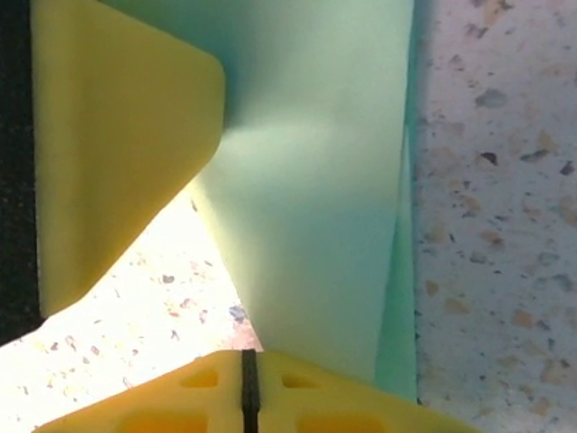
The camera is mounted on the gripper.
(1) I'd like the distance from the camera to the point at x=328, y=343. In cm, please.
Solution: 9.6 centimetres.
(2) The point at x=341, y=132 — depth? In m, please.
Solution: 0.084 metres.
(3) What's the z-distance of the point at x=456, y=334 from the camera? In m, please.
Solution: 0.090 metres.
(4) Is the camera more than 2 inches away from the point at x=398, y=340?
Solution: Yes.
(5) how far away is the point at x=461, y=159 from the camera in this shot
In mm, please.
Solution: 81 millimetres.
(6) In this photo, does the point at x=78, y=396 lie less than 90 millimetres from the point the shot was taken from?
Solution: No.
